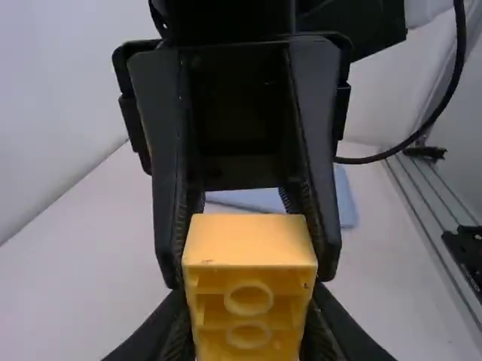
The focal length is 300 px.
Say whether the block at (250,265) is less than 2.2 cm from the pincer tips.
no
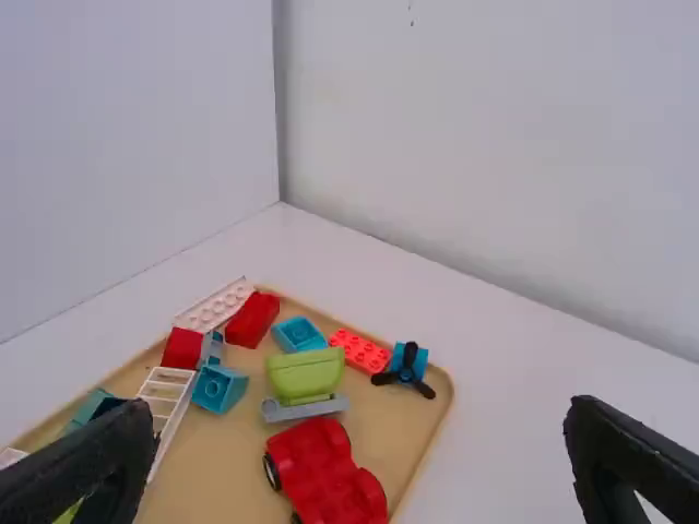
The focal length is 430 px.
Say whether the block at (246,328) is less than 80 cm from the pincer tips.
yes
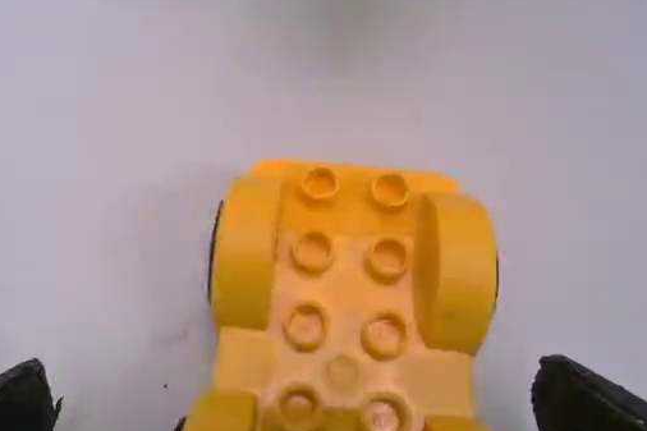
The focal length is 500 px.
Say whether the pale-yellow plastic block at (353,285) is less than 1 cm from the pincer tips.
no
